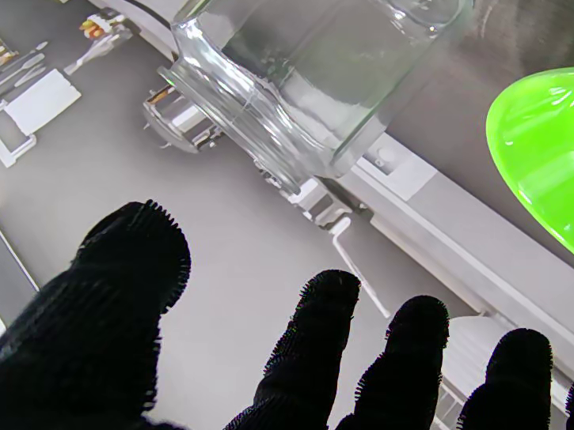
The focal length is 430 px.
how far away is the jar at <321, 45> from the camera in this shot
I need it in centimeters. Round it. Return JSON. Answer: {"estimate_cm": 21}
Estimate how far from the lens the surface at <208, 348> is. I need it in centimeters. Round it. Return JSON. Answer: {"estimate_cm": 48}
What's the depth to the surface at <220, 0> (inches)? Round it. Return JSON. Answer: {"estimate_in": 8}
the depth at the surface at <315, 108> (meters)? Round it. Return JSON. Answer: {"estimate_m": 0.20}
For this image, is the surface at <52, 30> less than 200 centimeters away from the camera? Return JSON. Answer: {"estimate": true}
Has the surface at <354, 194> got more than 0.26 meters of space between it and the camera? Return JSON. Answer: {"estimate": true}
